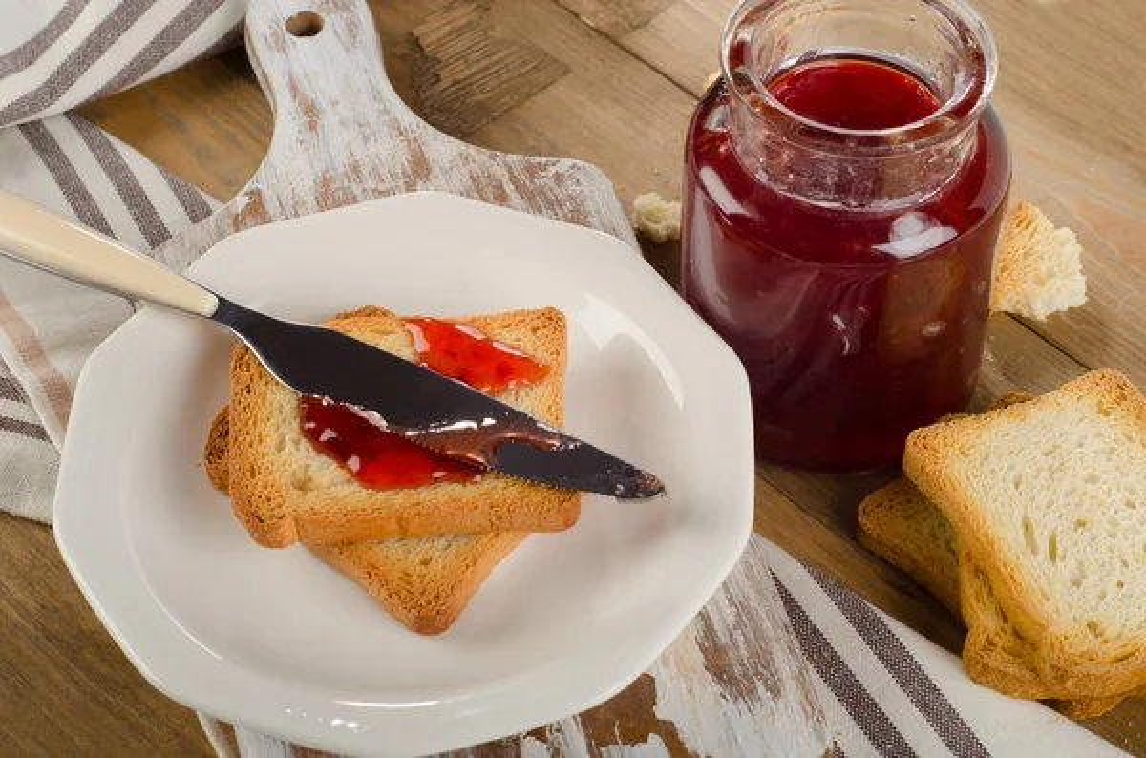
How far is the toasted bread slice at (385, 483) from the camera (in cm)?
67.7
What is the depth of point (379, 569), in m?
0.68
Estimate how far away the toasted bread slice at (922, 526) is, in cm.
72.7
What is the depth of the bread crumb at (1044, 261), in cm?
77.7
